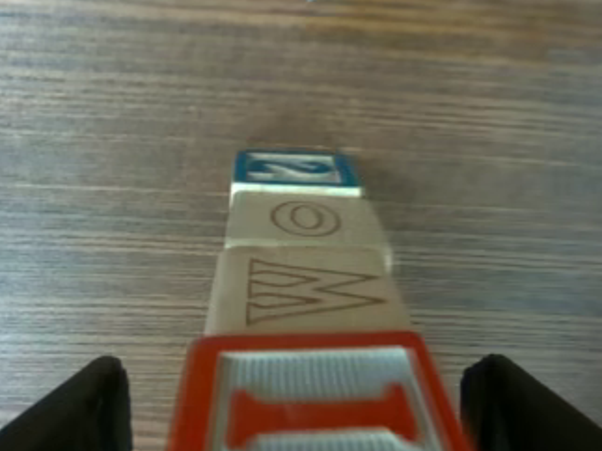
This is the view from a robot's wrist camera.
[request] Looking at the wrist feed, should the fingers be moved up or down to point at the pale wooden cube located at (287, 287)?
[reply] up
